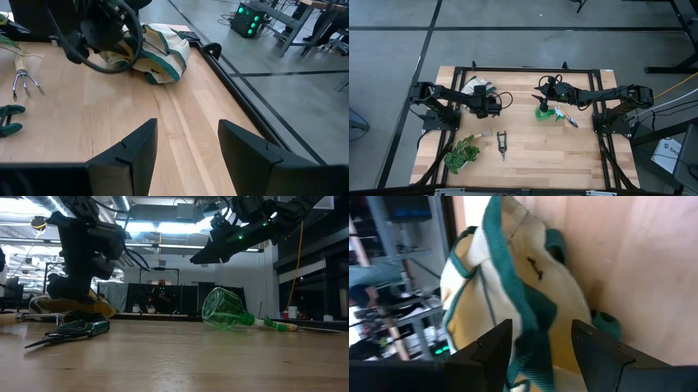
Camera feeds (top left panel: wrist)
Input: What distance lies between the bag at 169,55 and the tips of the gripper?
Output: approx. 31.2 cm
